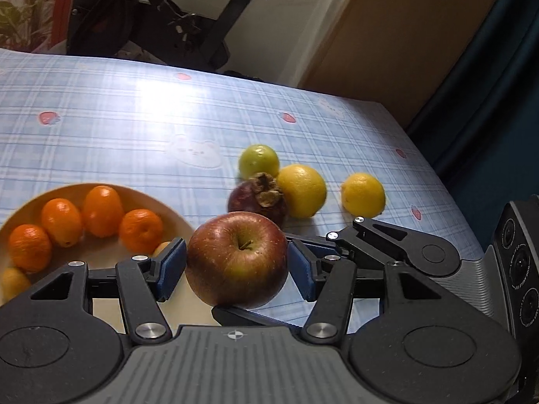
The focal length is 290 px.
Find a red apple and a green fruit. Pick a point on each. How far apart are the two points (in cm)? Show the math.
Red apple: pixel (236, 264), depth ~ 14.1 cm
Green fruit: pixel (258, 157), depth ~ 31.3 cm
Gap across the image ~ 6.8 cm
Depth gap = 31.3 - 14.1 = 17.2 cm
Total distance = sqrt(gap across the image**2 + depth gap**2) = sqrt(6.8**2 + 17.2**2) = 18.5 cm
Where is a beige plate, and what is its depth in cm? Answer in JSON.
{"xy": [184, 308], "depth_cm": 21.5}
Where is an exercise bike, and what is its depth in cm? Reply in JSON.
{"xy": [109, 17], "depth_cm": 92.7}
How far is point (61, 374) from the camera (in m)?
0.040
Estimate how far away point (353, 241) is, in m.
0.179
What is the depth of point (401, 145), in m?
0.561
